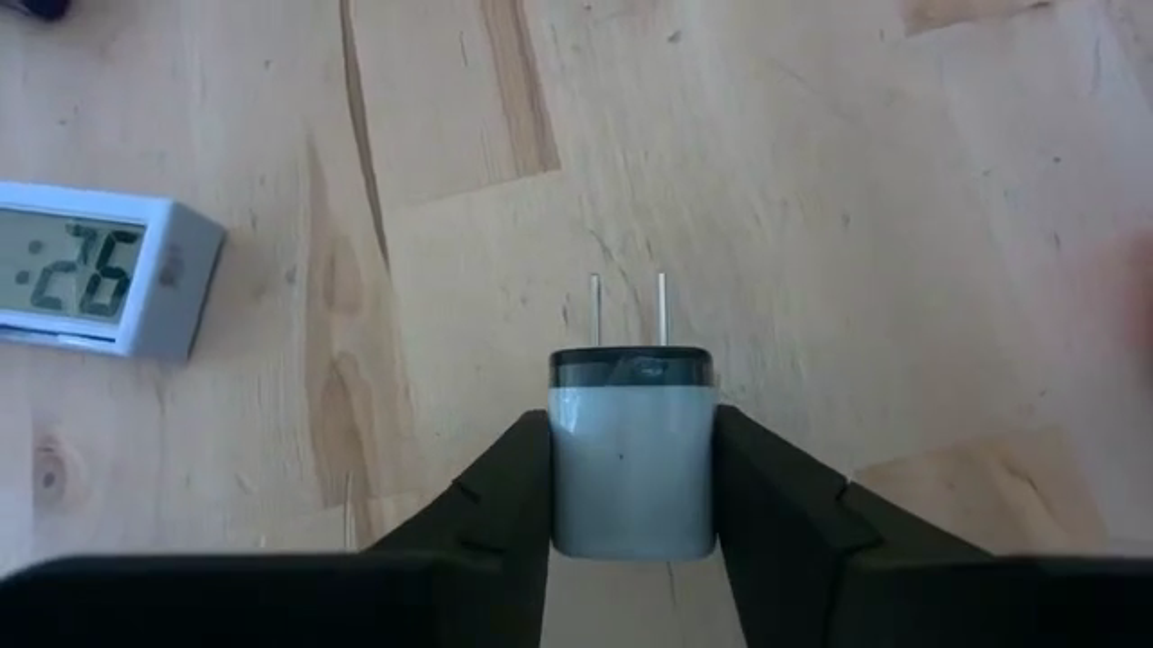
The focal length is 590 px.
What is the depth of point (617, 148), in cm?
13.2
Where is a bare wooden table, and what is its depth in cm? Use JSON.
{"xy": [865, 198], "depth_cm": 12.2}
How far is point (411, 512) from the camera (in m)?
0.118
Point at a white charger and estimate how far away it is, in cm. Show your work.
Pixel: (629, 458)
Edge pixels: (550, 417), (712, 417)
Span in pixels = 712 - 550 = 162 px
Actual span ≈ 2.5 cm
Distance = focal length × actual span / span in pixels = 590 × 2.5 / 162 = 9.1 cm
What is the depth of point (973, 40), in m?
0.131
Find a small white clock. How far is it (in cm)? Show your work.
Pixel: (90, 270)
Edge pixels: (96, 349), (113, 193)
Span in pixels = √((113 - 96)² + (349 - 193)²) = 157 px
Actual span ≈ 3.3 cm
Distance = focal length × actual span / span in pixels = 590 × 3.3 / 157 = 12.4 cm
